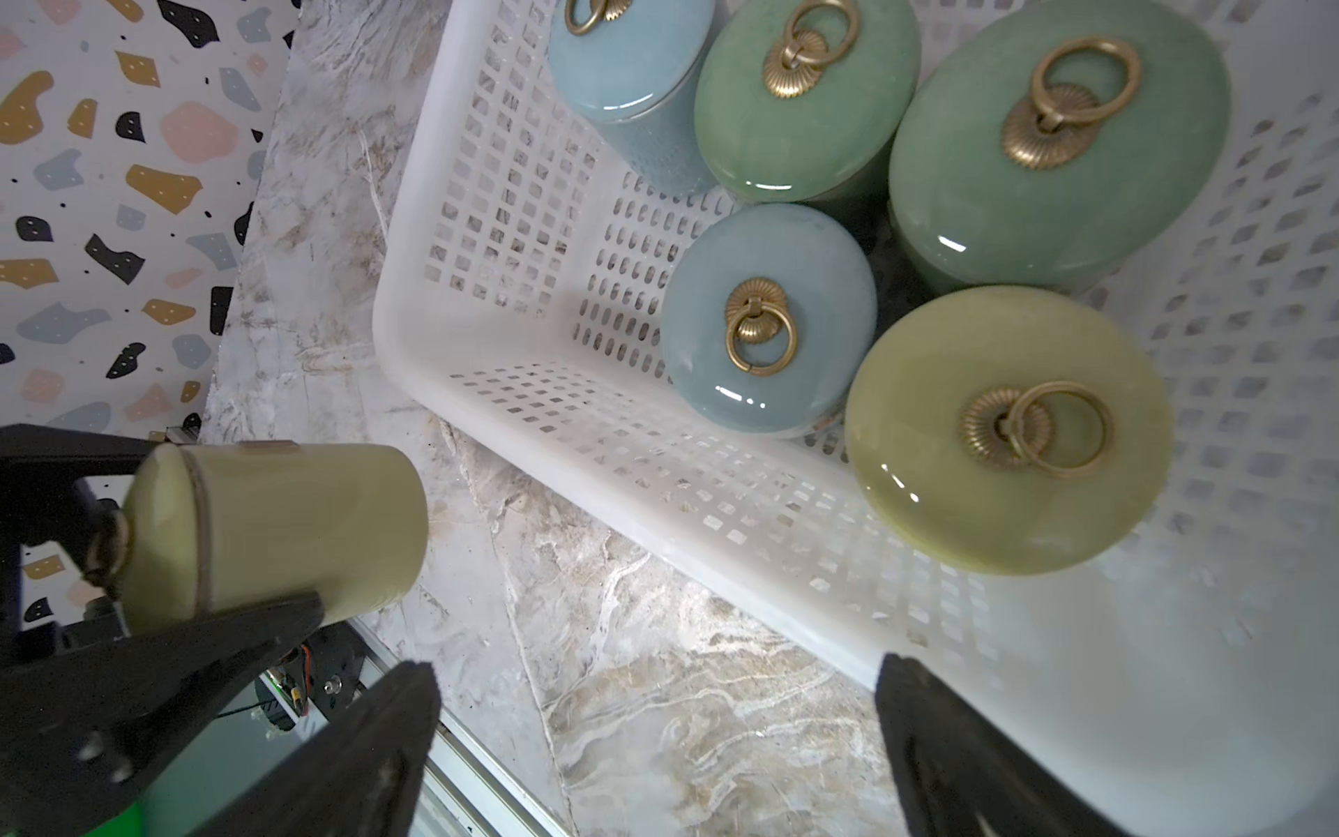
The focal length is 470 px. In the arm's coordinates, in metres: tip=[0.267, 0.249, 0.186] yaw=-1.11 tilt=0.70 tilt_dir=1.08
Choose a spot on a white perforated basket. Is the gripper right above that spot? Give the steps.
White perforated basket: at (1151, 664)
Going straight down, the gripper lands at: (748, 602)
Gap right in the image ≈ 0.108 m
Gap up in the image ≈ -0.010 m
Image right, in the arm's axes = (cos(yaw), sin(yaw)) = (cos(-1.11), sin(-1.11)) = (0.445, -0.896)
Image up, in the arm's axes = (-sin(yaw), cos(yaw)) = (0.896, 0.445)
Move = gap right × image right + gap up × image up = 0.108 × (0.445, -0.896) + (-0.010) × (0.896, 0.445) = (0.039, -0.101) m
Target = tip + move = (0.267, 0.249) + (0.039, -0.101) = (0.306, 0.148) m
Length of the move = √(0.039² + (-0.101)²) = 0.108 m
Lined up (within 0.02 m)? 0.108 ≥ 0.02, so no
